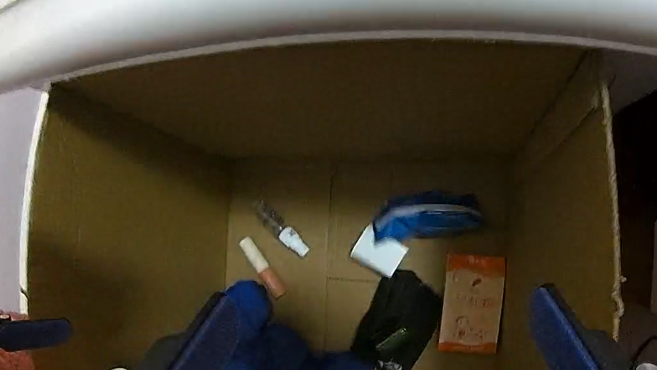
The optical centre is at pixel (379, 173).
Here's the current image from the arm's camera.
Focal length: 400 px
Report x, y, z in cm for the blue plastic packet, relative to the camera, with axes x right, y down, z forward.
(5.1, 2.7, 41.5)
